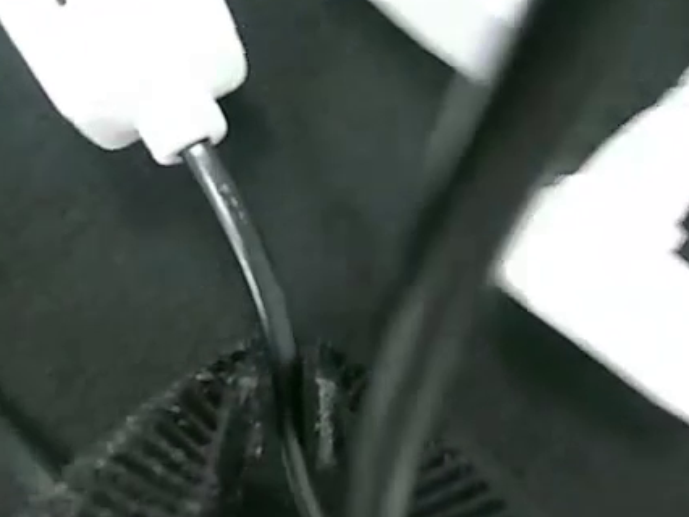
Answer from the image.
Estimate how far from the lens point [343, 330] is. Measure in cm. Roughly is fine. Don't use digits.
Answer:
fourteen centimetres
Check whether point [304, 172] lies at a greater depth than point [112, 451]. Yes or no?
Answer:
yes
If I'm looking through this camera, how far away is point [20, 16]? Measure in cm. Roughly is fine. Don't use digits.
Answer:
twelve centimetres
At what distance from the camera does point [33, 445] appear? Measure in cm. Roughly is fine. Don't use digits.
Answer:
thirteen centimetres
In this picture, how far from the camera is point [332, 220]? Measure in cm. Roughly is fine. Don't use digits.
Answer:
fourteen centimetres
I want to know how far point [183, 57] is from the camera. Measure in cm. Roughly is fine. Don't use digits.
Answer:
twelve centimetres
How far is it from point [343, 330] over to point [183, 57]? Measure in cm. Roughly is fine. Don't use digits.
Answer:
six centimetres
